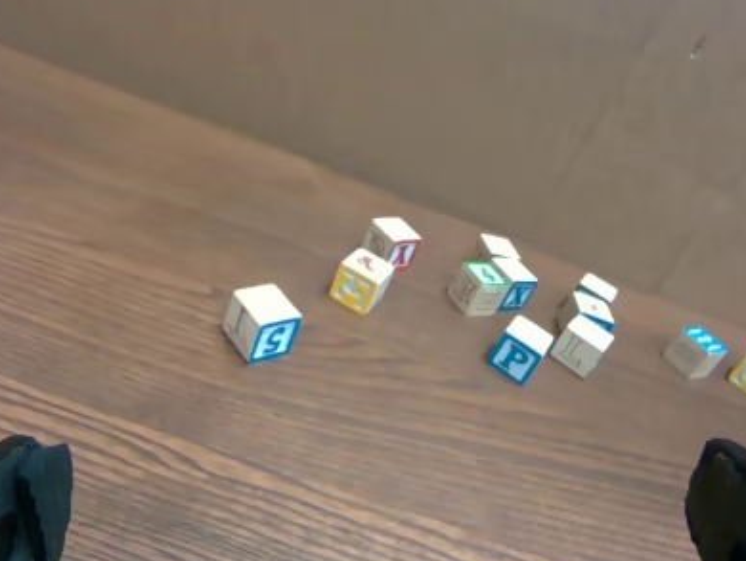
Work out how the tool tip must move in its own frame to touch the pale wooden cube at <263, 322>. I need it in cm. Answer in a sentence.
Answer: Move the gripper 5.0 cm to the left, 11.1 cm down and 21.9 cm forward.
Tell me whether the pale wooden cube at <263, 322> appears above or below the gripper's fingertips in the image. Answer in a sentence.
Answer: In the image, the pale wooden cube at <263, 322> is above the gripper's fingertips.
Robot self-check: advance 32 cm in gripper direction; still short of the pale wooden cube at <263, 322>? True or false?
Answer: false
